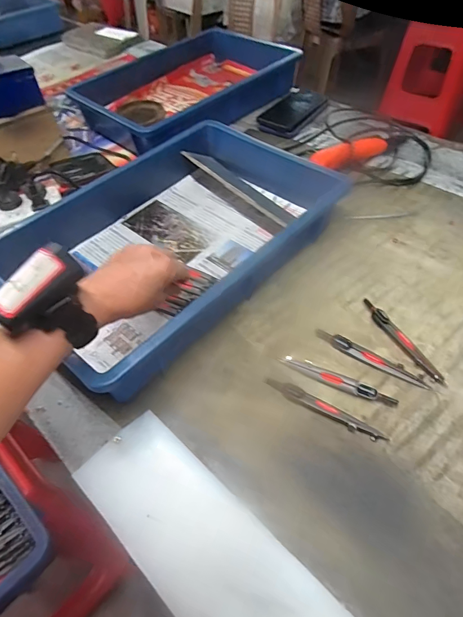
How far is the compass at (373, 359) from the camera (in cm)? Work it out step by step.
Edge pixels: (315, 331), (431, 388)
Actual size ~ 14.6 cm
Size in pixels = sqrt((431 - 315)**2 + (388 - 331)**2) = 129 px
Focal length ~ 380 px
Depth = focal length * actual size / size in pixels = 380 * 14.6 / 129 = 43.0 cm
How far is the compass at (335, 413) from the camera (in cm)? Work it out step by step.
Edge pixels: (266, 380), (388, 441)
Actual size ~ 14.2 cm
Size in pixels = sqrt((388 - 266)**2 + (441 - 380)**2) = 136 px
Depth = focal length * actual size / size in pixels = 380 * 14.2 / 136 = 39.7 cm
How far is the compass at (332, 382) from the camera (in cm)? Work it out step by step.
Edge pixels: (281, 359), (397, 405)
Actual size ~ 13.7 cm
Size in pixels = sqrt((397 - 281)**2 + (405 - 359)**2) = 125 px
Depth = focal length * actual size / size in pixels = 380 * 13.7 / 125 = 41.6 cm
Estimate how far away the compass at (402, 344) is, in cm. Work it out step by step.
Edge pixels: (363, 301), (445, 384)
Actual size ~ 13.8 cm
Size in pixels = sqrt((445 - 363)**2 + (384 - 301)**2) = 117 px
Depth = focal length * actual size / size in pixels = 380 * 13.8 / 117 = 44.8 cm
